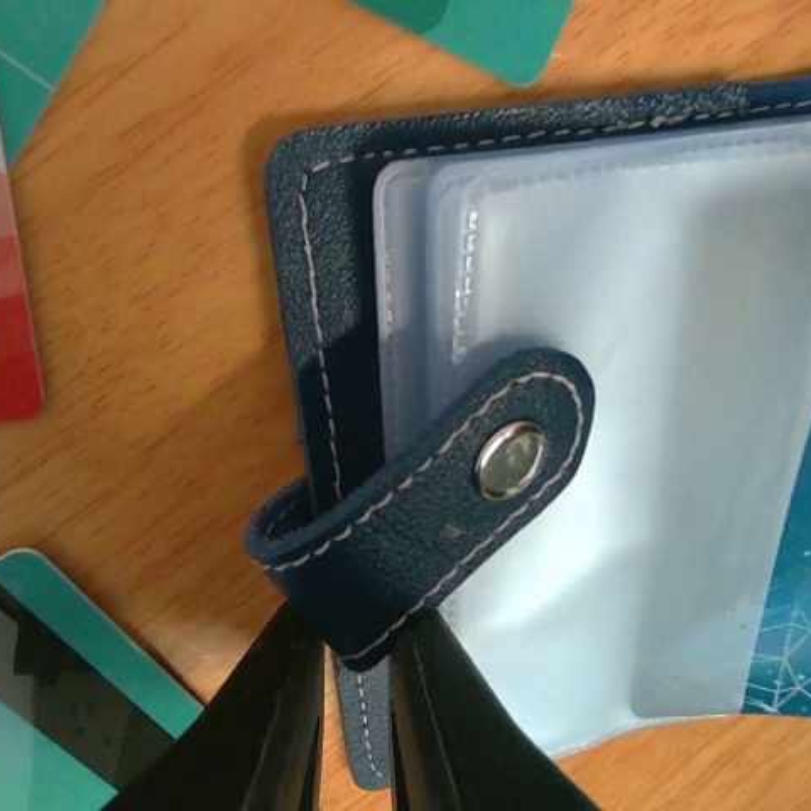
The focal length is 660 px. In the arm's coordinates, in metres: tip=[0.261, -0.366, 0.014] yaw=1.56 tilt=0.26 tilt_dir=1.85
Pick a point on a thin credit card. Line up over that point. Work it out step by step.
Thin credit card: at (502, 34)
Where the gripper would land: (351, 619)
Gap right in the image ≈ 0.015 m
Gap up in the image ≈ 0.077 m
Image right, in the arm's axes = (cos(yaw), sin(yaw)) = (cos(1.56), sin(1.56)) = (0.011, 1.000)
Image up, in the arm's axes = (-sin(yaw), cos(yaw)) = (-1.000, 0.011)
Move = gap right · image right + gap up · image up = 0.015 · (0.011, 1.000) + 0.077 · (-1.000, 0.011) = (-0.077, 0.016) m
New position = tip + move = (0.261, -0.366) + (-0.077, 0.016) = (0.184, -0.350) m
Length of the move = √((-0.077)² + 0.016²) = 0.079 m
Lined up before the move (within 0.02 m)? 0.079 ≥ 0.02, so no
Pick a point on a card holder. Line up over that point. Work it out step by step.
Card holder: at (321, 169)
Where the gripper would land: (351, 619)
Gap right in the image ≈ -0.005 m
Gap up in the image ≈ 0.063 m
Image right, in the arm's axes = (cos(yaw), sin(yaw)) = (cos(1.56), sin(1.56)) = (0.011, 1.000)
Image up, in the arm's axes = (-sin(yaw), cos(yaw)) = (-1.000, 0.011)
Move = gap right · image right + gap up · image up = -0.005 · (0.011, 1.000) + 0.063 · (-1.000, 0.011) = (-0.063, -0.004) m
New position = tip + move = (0.261, -0.366) + (-0.063, -0.004) = (0.198, -0.370) m
Length of the move = √((-0.063)² + (-0.004)²) = 0.063 m
Lined up before the move (within 0.02 m)? 0.063 ≥ 0.02, so no
